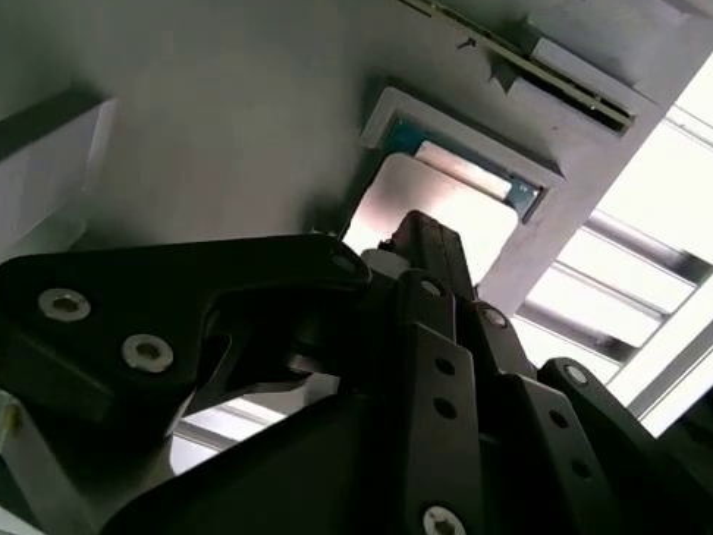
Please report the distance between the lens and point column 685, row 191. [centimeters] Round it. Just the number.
18
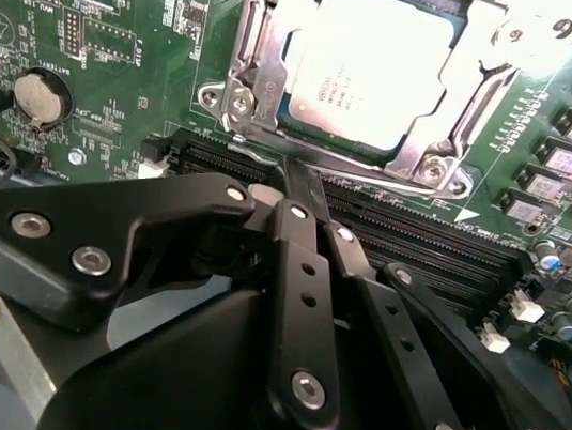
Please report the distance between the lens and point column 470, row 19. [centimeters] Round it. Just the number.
12
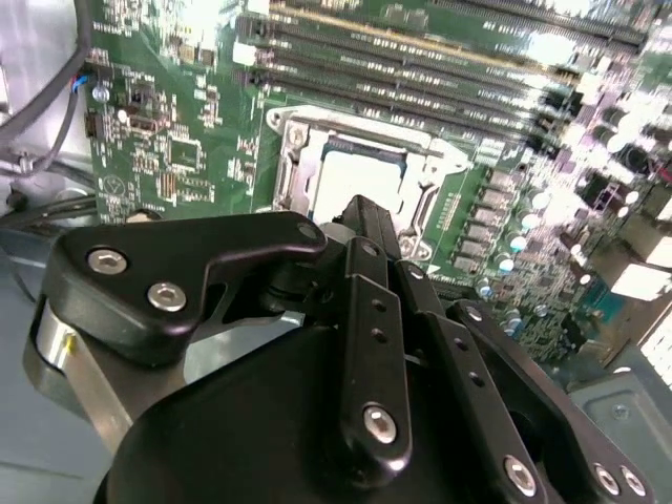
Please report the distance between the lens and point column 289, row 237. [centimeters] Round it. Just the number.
11
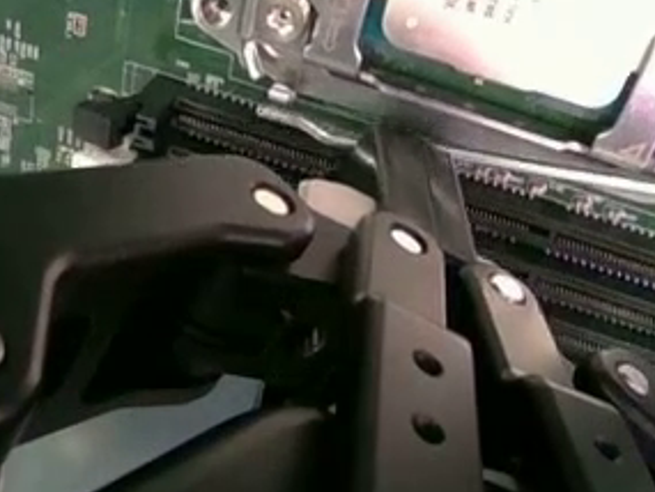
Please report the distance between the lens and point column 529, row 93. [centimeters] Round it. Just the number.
15
